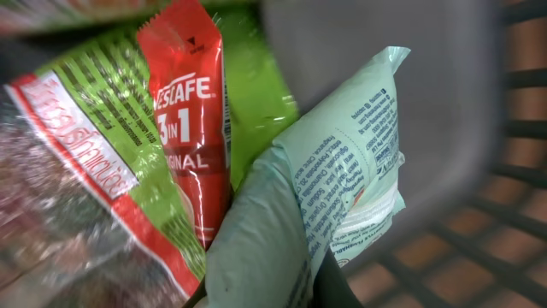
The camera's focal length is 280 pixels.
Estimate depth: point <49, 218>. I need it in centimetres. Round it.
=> roughly 10 centimetres
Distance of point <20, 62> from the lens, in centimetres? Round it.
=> roughly 9 centimetres
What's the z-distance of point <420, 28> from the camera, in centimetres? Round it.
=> roughly 14 centimetres
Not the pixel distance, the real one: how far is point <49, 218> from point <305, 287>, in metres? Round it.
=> roughly 0.10 metres
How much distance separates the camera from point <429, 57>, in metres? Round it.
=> roughly 0.15 metres
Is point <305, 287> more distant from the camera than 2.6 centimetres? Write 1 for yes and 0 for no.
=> 1
